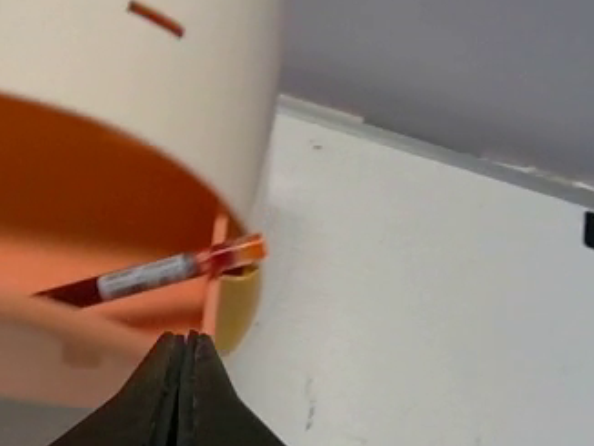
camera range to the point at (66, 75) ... 22.6 centimeters.
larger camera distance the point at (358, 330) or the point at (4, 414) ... The point at (358, 330).
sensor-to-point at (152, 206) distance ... 28.6 centimeters.
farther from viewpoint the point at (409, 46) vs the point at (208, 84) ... The point at (409, 46).
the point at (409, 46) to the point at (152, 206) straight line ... 30.9 centimeters.
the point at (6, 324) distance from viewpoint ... 19.0 centimeters.
